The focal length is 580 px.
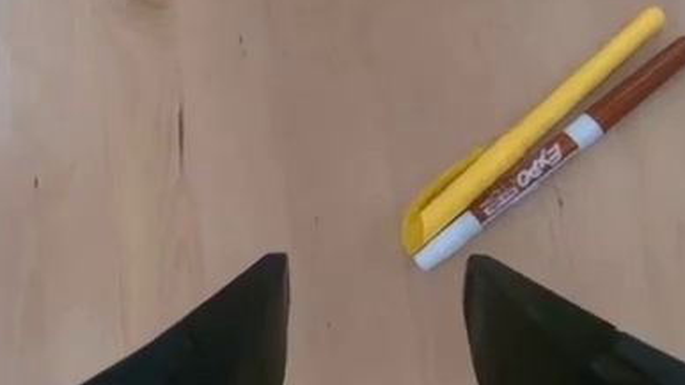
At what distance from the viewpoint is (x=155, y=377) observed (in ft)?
0.202

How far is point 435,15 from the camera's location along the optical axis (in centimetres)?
25.6

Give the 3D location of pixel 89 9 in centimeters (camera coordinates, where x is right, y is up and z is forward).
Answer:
(-13.4, 9.7, 30.1)

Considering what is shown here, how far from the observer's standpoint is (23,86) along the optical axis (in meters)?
0.306

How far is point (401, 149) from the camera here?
253 millimetres

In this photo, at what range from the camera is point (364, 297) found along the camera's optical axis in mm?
250

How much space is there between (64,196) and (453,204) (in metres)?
0.196

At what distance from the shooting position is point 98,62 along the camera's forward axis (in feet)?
0.972

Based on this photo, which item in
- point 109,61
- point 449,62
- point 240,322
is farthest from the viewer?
point 109,61

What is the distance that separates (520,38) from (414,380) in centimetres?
15.1

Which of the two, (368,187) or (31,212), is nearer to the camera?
(368,187)

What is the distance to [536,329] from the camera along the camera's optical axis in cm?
7.8

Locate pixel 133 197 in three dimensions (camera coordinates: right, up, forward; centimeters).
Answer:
(-10.3, -0.3, 28.3)

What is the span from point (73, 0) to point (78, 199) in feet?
0.353

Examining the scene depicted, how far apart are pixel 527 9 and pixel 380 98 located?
0.237ft

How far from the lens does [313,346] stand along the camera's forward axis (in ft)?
0.832

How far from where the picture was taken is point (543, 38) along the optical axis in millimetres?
244

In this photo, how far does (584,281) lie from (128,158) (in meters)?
0.216

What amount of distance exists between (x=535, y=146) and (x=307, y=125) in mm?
99

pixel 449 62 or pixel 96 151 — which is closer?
pixel 449 62

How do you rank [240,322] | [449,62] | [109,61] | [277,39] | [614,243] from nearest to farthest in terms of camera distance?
[240,322]
[614,243]
[449,62]
[277,39]
[109,61]

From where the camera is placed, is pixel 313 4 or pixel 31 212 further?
pixel 31 212

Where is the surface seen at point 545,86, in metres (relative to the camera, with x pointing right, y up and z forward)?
(0.084, 0.044, 0.242)
